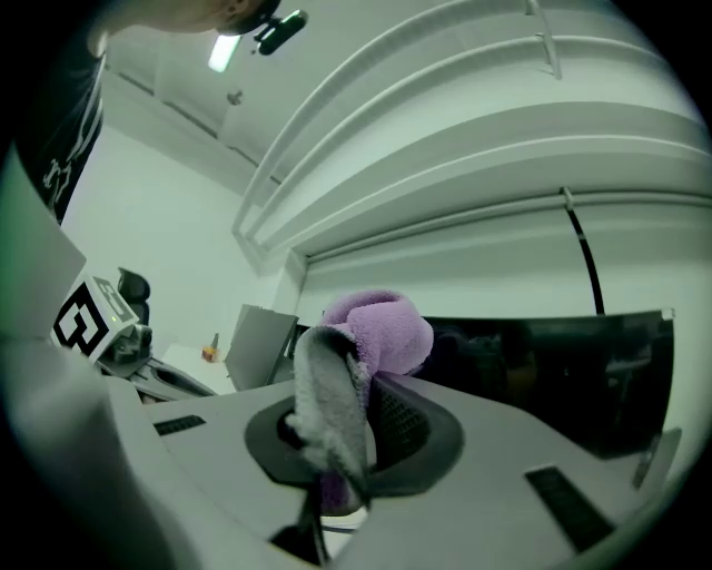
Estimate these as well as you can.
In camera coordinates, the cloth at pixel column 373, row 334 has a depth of 0.104 m.
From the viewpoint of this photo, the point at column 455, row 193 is 0.653 m away.
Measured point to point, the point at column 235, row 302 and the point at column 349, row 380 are 2.273 m apart.
